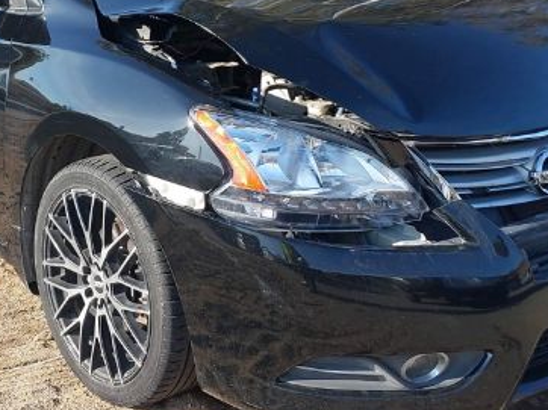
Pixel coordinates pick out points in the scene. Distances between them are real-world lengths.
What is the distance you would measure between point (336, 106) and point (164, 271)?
24.0 inches

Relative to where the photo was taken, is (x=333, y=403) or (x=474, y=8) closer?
(x=333, y=403)

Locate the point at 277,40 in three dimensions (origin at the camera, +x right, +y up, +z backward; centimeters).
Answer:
(1, 43, -273)

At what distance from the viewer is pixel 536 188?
276cm

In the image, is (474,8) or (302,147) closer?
(302,147)

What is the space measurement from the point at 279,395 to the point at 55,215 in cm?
88

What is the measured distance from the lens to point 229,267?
2559 mm

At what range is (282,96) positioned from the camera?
2688mm

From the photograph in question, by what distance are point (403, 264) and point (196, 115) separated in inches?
24.5

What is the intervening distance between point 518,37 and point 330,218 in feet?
2.79

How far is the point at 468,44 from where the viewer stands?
2849mm

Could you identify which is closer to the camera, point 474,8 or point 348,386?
point 348,386

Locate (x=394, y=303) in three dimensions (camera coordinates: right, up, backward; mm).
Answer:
(273, -223, -2490)

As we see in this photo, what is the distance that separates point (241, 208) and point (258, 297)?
0.71 feet

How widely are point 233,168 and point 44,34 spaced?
2.85 ft

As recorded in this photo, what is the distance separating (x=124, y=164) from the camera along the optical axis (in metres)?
2.77

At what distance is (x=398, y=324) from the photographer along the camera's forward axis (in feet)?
8.23

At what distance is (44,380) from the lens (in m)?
3.19

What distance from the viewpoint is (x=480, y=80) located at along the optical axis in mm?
2748

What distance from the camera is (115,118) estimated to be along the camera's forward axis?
2776 millimetres

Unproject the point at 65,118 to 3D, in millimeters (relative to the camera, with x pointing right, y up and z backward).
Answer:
(-587, 242, -2914)
